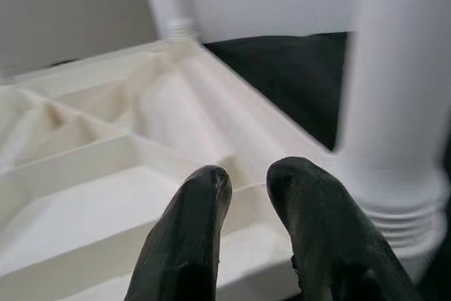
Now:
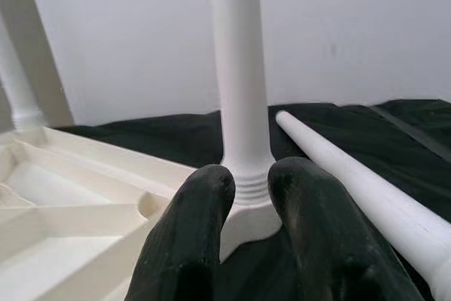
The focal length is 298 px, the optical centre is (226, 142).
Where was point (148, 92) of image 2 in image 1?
[246, 14]
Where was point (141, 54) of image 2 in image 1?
out of view
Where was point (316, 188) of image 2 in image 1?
on the gripper
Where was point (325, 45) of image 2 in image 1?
out of view
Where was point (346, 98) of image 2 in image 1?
out of view
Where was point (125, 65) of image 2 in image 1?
out of view
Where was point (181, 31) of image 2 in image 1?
out of view
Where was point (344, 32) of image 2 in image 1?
out of view
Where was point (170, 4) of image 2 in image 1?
out of view
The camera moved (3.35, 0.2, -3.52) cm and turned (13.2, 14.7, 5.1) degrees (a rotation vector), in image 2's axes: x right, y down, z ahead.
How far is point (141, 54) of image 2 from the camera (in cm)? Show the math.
Match in image 1: out of view, so can't triangulate
Estimated depth ≈ 51.1 cm
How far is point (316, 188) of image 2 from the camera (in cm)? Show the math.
Match in image 1: it moves with the camera, so can't triangulate
Estimated depth ≈ 7.6 cm
